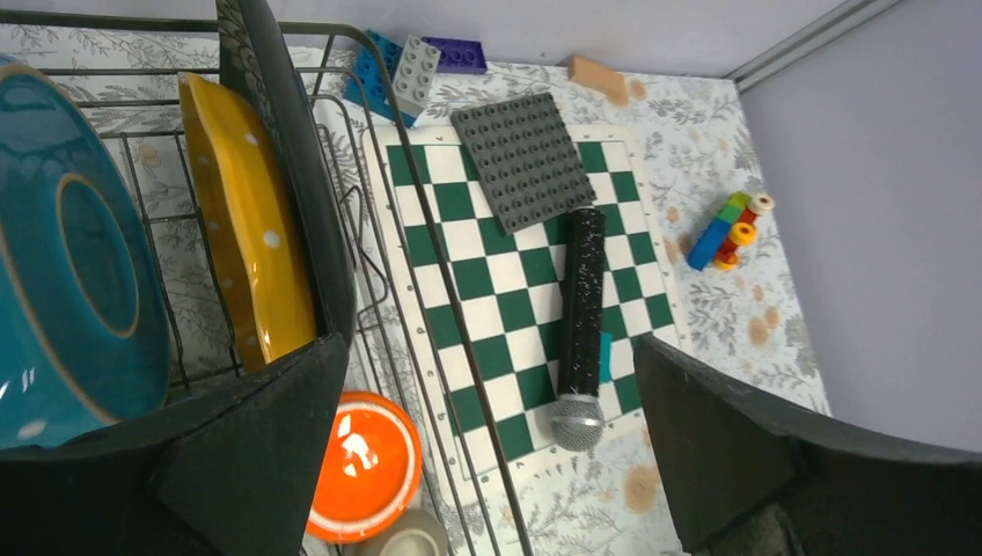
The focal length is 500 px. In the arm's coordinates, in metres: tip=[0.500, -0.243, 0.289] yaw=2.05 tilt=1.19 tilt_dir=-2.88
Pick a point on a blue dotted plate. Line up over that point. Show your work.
Blue dotted plate: at (70, 290)
Going straight down, the gripper lands at: (318, 388)
Error right in the picture ≈ -0.127 m
Error up in the picture ≈ 0.027 m
Picture right, in the arm's axes = (cos(yaw), sin(yaw)) = (cos(2.05), sin(2.05)) = (-0.461, 0.887)
Picture up, in the arm's axes = (-sin(yaw), cos(yaw)) = (-0.887, -0.461)
Move = error right · picture right + error up · picture up = -0.127 · (-0.461, 0.887) + 0.027 · (-0.887, -0.461) = (0.035, -0.125) m
Goal = tip + move = (0.500, -0.243) + (0.035, -0.125) = (0.535, -0.368) m
Distance to move = √(0.035² + (-0.125)²) = 0.130 m
Lined up before moving (within 0.02 m)? 0.130 ≥ 0.02, so no
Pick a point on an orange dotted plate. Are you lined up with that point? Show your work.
Orange dotted plate: at (249, 232)
Going straight down, the gripper lands at: (318, 388)
Error right in the picture ≈ -0.066 m
Error up in the picture ≈ 0.049 m
Picture right, in the arm's axes = (cos(yaw), sin(yaw)) = (cos(2.05), sin(2.05)) = (-0.461, 0.887)
Picture up, in the arm's axes = (-sin(yaw), cos(yaw)) = (-0.887, -0.461)
Move = error right · picture right + error up · picture up = -0.066 · (-0.461, 0.887) + 0.049 · (-0.887, -0.461) = (-0.013, -0.081) m
Goal = tip + move = (0.500, -0.243) + (-0.013, -0.081) = (0.487, -0.324) m
Distance to move = √((-0.013)² + (-0.081)²) = 0.082 m
Lined up (within 0.02 m)? 0.082 ≥ 0.02, so no
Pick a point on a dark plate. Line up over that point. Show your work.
Dark plate: at (290, 174)
Going straight down, the gripper lands at: (318, 388)
Error right in the picture ≈ -0.054 m
Error up in the picture ≈ 0.073 m
Picture right, in the arm's axes = (cos(yaw), sin(yaw)) = (cos(2.05), sin(2.05)) = (-0.461, 0.887)
Picture up, in the arm's axes = (-sin(yaw), cos(yaw)) = (-0.887, -0.461)
Move = error right · picture right + error up · picture up = -0.054 · (-0.461, 0.887) + 0.073 · (-0.887, -0.461) = (-0.040, -0.082) m
Goal = tip + move = (0.500, -0.243) + (-0.040, -0.082) = (0.460, -0.325) m
Distance to move = √((-0.040)² + (-0.082)²) = 0.091 m
Lined up before moving (within 0.02 m)? 0.091 ≥ 0.02, so no
